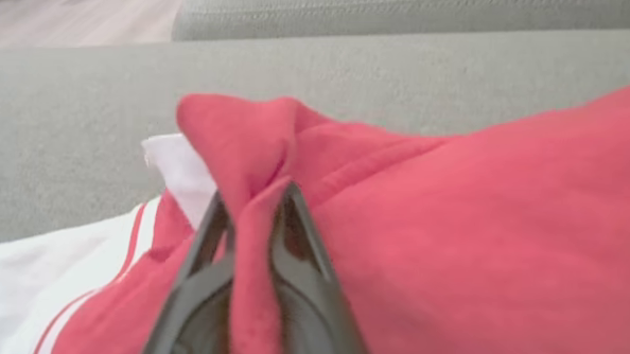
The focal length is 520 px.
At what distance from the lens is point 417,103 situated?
0.905ft

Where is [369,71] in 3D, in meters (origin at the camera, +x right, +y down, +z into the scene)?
(0.032, -0.063, 0.317)

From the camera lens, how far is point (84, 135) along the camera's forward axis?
0.30 metres

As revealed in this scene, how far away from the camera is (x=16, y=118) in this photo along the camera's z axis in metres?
0.33

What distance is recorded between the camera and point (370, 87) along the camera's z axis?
298mm

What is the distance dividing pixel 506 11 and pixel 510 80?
225 mm

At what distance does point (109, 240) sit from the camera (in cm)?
20.6

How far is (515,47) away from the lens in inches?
12.68

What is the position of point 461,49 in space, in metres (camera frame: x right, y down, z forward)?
(0.089, -0.078, 0.329)

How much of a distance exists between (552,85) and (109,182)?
22.9 centimetres

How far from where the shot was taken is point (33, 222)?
0.24 m

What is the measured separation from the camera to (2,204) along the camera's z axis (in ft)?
0.84

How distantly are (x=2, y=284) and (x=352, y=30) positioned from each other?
40.9cm
